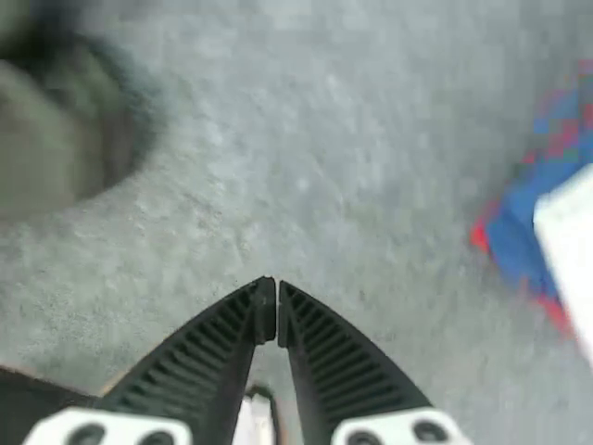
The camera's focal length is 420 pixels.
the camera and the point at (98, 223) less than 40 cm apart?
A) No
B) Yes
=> B
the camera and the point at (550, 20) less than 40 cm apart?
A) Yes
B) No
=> A
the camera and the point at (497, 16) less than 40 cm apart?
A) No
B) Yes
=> B
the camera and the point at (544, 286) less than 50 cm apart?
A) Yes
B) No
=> A
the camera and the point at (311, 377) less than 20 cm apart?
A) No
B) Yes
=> B
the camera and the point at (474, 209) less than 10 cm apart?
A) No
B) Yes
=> A
